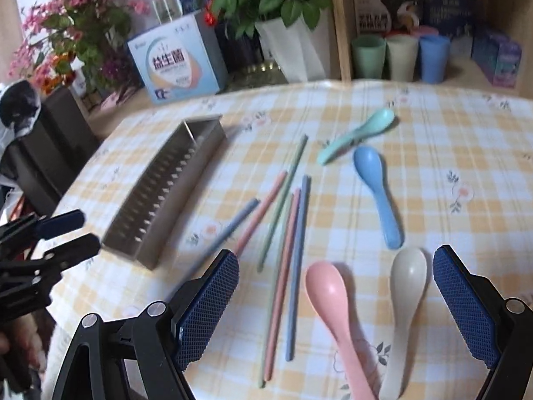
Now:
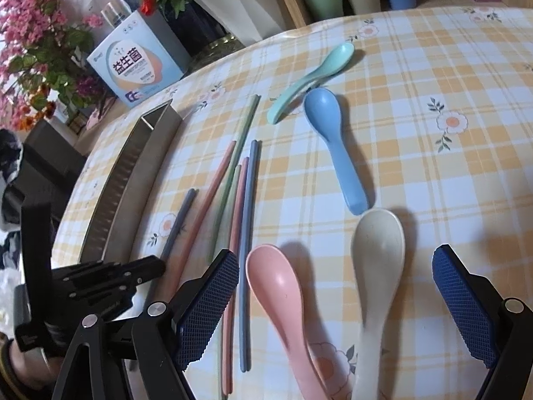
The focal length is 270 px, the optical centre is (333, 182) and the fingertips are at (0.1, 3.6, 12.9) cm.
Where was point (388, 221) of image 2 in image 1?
[415, 256]
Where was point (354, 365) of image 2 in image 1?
[383, 357]
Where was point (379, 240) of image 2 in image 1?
[407, 269]
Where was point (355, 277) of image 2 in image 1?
[390, 293]
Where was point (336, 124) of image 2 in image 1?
[379, 179]
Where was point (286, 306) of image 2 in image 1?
[335, 309]
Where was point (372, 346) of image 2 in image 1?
[400, 343]
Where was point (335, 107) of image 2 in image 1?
[378, 164]
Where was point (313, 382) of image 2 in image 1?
[357, 366]
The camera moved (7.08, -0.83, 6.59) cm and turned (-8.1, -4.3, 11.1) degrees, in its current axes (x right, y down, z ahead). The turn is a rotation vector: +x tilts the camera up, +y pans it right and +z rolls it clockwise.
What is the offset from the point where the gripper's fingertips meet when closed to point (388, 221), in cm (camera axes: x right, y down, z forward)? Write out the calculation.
Match in image 1: (415, 256)
Lens distortion: too large to triangulate
Estimated depth ≈ 18.5 cm
Right of the camera ≈ 3.9 cm
Down from the camera ≈ 2.8 cm
Offset = (right, down, depth) - fingertips = (3.9, 2.8, 18.5) - (0.1, 3.6, 12.9) = (3.8, -0.8, 5.6) cm
Between the fingers? no
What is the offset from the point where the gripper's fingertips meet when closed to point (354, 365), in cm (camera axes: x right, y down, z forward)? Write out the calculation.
Match in image 1: (383, 357)
Lens distortion: too large to triangulate
Estimated depth ≈ 14.7 cm
Right of the camera ≈ 1.4 cm
Down from the camera ≈ 12.1 cm
Offset = (right, down, depth) - fingertips = (1.4, 12.1, 14.7) - (0.1, 3.6, 12.9) = (1.3, 8.5, 1.8) cm
Between the fingers? no
